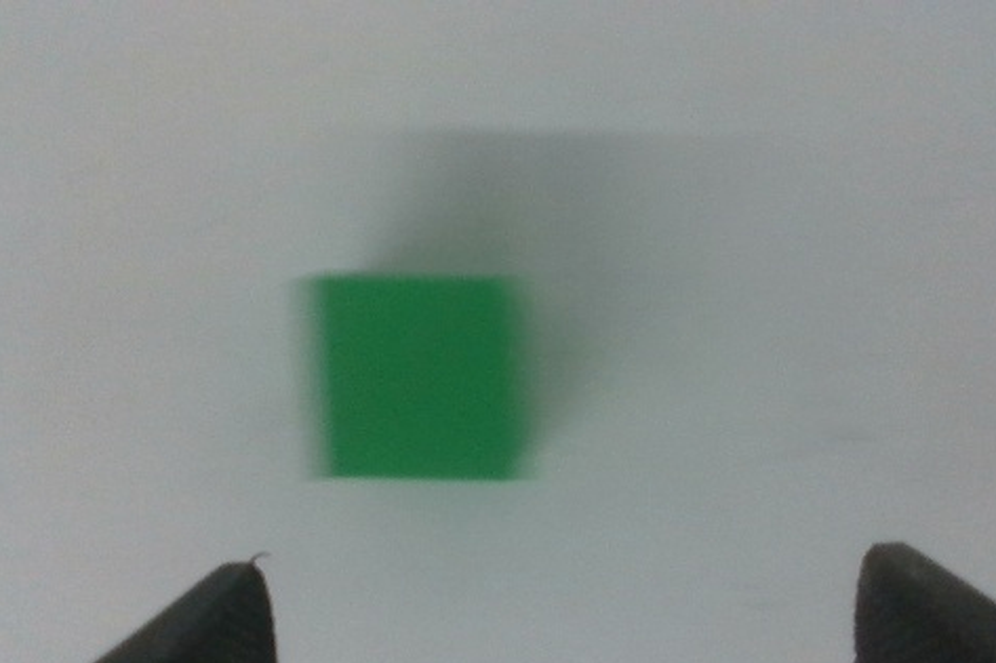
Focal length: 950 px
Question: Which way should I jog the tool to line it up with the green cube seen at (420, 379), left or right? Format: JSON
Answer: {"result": "left"}

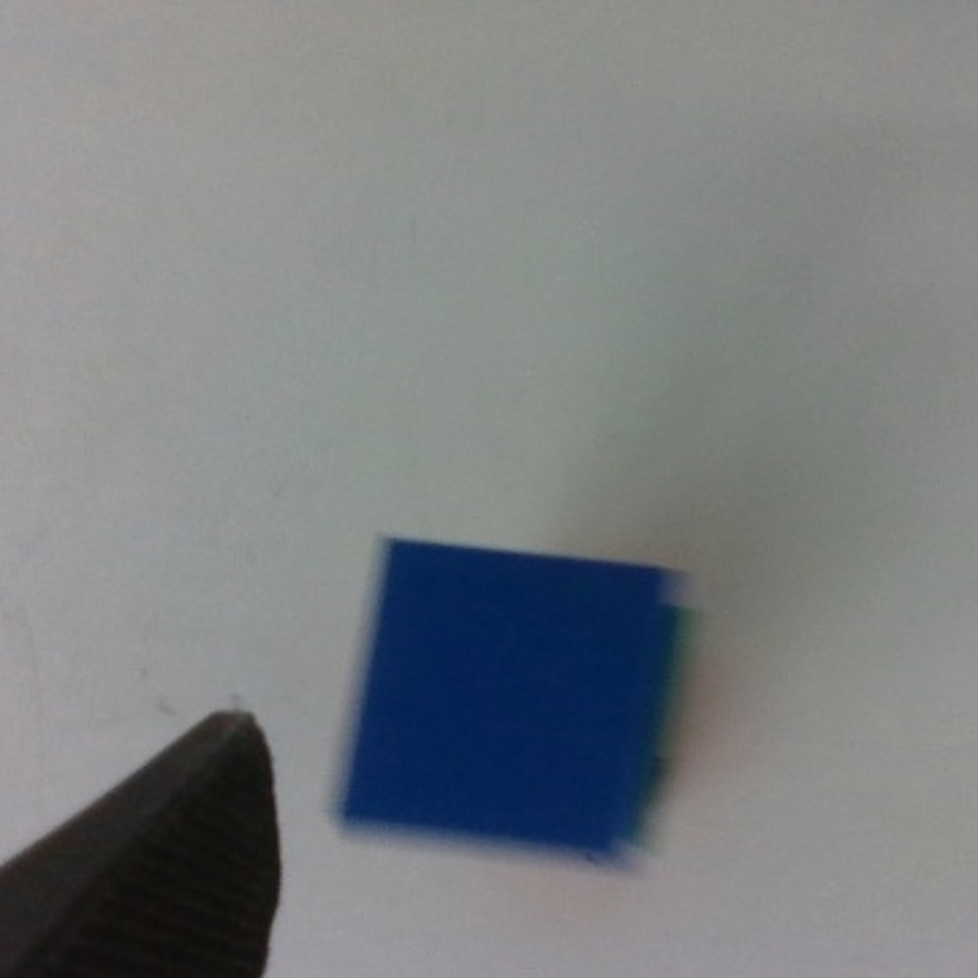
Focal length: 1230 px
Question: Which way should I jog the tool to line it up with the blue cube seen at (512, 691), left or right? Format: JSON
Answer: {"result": "left"}

